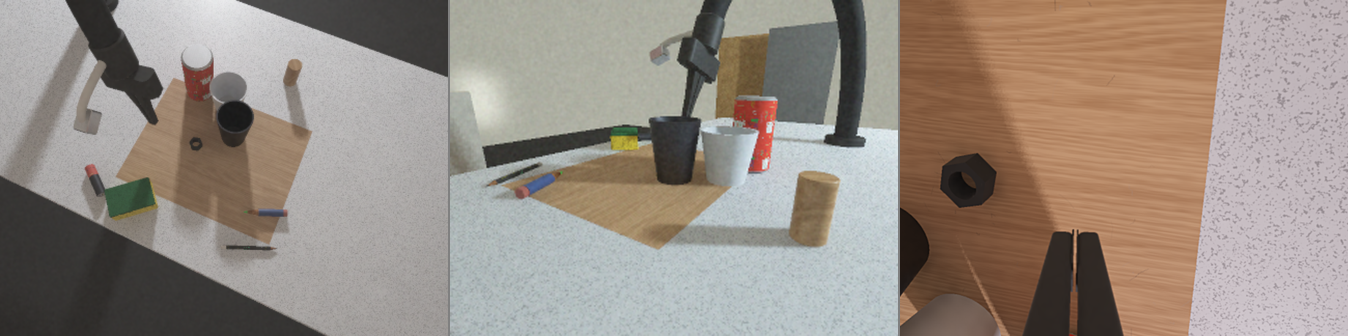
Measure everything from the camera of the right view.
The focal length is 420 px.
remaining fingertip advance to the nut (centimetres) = 8
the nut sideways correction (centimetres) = 7 left
